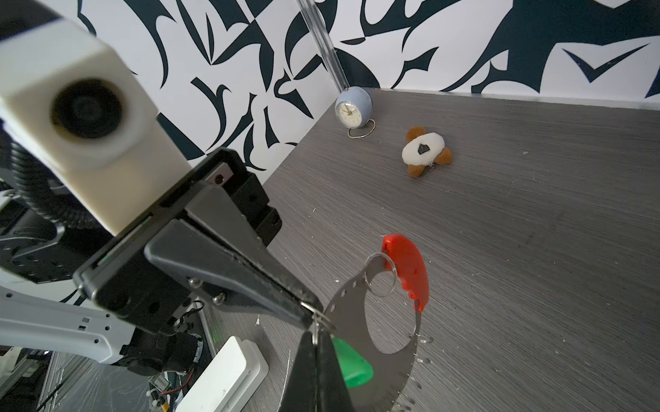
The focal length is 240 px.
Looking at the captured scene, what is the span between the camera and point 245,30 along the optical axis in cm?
61.1

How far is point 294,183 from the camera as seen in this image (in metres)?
0.64

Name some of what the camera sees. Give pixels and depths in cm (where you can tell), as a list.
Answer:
- keyring [394, 280]
- white-and-brown plush [424, 151]: 44.8 cm
- round blue clock [353, 107]: 56.3 cm
- green-headed key [352, 364]

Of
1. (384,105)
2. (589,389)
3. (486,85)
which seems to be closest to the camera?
(589,389)

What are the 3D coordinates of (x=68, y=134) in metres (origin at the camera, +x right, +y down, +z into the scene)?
(-0.083, -0.021, 0.071)

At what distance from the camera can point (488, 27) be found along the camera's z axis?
1.453 feet

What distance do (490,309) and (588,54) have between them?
392mm

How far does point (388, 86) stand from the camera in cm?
70.3

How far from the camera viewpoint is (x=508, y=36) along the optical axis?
1.418 ft

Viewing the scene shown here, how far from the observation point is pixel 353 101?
0.56 meters

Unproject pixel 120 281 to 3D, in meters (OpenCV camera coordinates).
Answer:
(-0.095, 0.032, 0.102)

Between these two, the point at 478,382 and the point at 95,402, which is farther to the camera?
the point at 95,402

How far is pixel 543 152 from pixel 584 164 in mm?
47

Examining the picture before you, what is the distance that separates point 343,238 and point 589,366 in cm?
33.3

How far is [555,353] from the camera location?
26.1 centimetres

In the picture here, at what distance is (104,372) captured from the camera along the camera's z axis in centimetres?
58.8

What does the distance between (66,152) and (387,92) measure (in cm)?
68.9

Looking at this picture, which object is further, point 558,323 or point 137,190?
point 558,323
